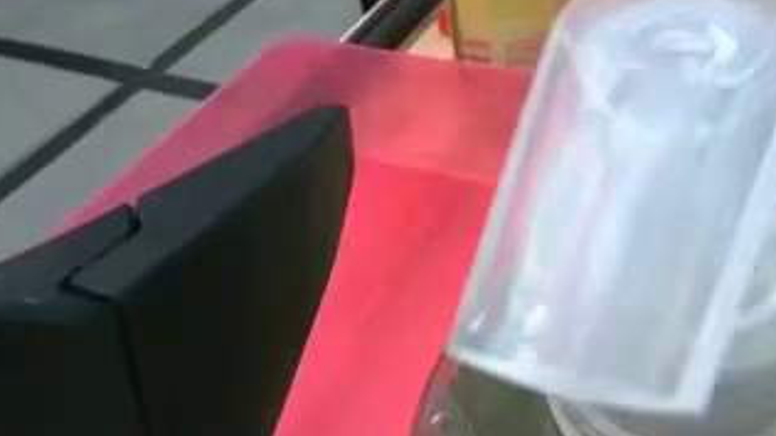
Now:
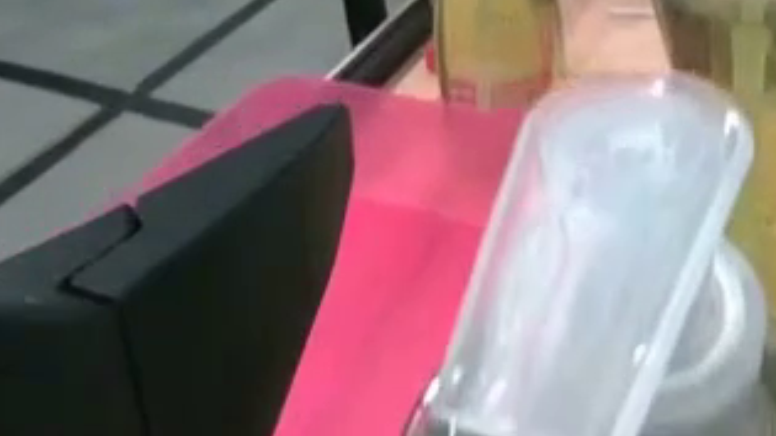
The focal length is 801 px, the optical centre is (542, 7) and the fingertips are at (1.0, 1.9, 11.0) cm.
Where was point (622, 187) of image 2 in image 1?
[674, 90]
